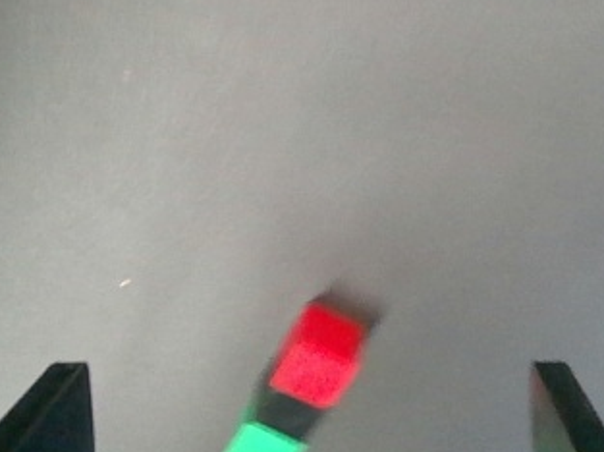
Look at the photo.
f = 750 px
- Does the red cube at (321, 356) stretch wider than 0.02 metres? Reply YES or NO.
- YES
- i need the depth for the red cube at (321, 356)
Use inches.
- approx. 15.5 inches
